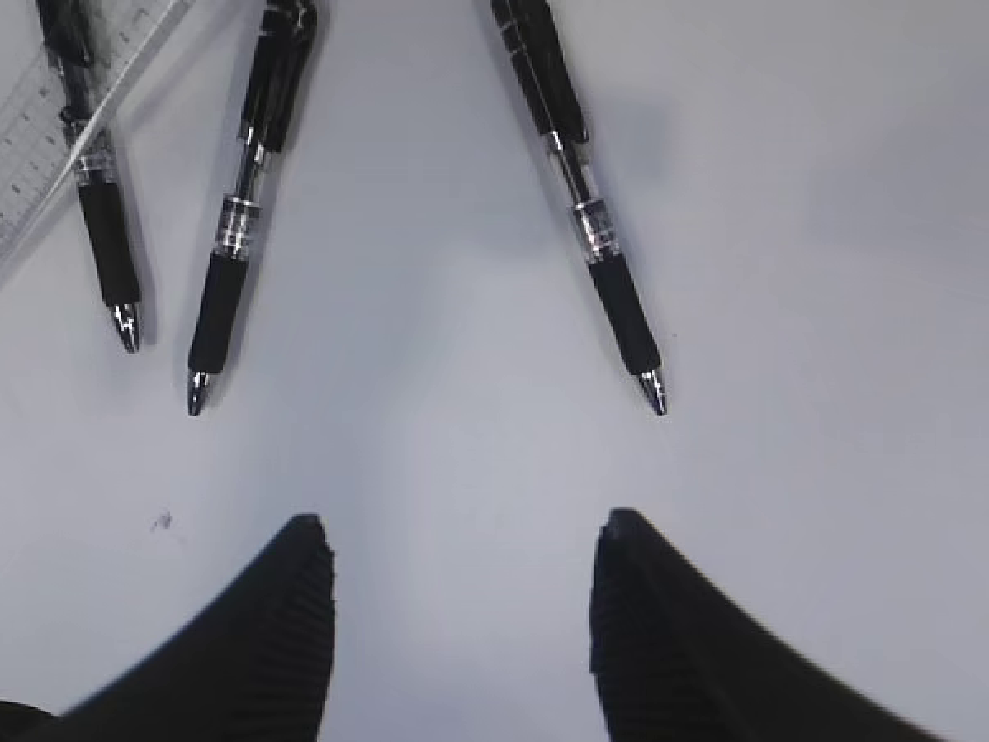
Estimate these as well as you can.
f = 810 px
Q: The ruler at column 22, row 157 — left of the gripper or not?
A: yes
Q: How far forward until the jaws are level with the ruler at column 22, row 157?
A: 6.5 inches
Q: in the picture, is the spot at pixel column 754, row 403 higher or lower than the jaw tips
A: higher
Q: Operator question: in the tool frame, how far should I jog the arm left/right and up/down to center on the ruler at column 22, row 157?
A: left: 5.2 inches, then up: 1.0 inches
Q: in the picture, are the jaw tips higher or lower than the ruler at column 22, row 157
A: lower
